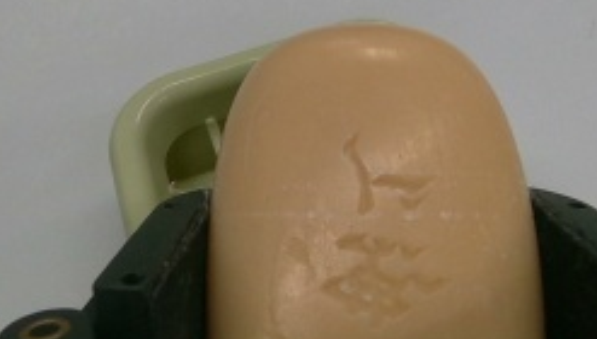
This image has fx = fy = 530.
1. Point column 184, row 289 and the single pale green soap dish at column 163, row 117: which of them is farther from the lens? Answer in a sentence.
That's the single pale green soap dish at column 163, row 117.
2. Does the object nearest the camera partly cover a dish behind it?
yes, it does
3. Depth of point column 141, row 279 from the viewer? (in m) Answer in a sentence.
The camera is 0.068 meters from point column 141, row 279.
4. I'm wondering how far the single pale green soap dish at column 163, row 117 is from point column 358, row 42. (in m) Tell me briefly.
Just about 0.062 meters.
5. Say the depth of point column 358, row 42. (in m) Tell me briefly.
Around 0.087 meters.
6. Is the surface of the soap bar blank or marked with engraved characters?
marked with engraved characters
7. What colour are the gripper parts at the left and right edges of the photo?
black
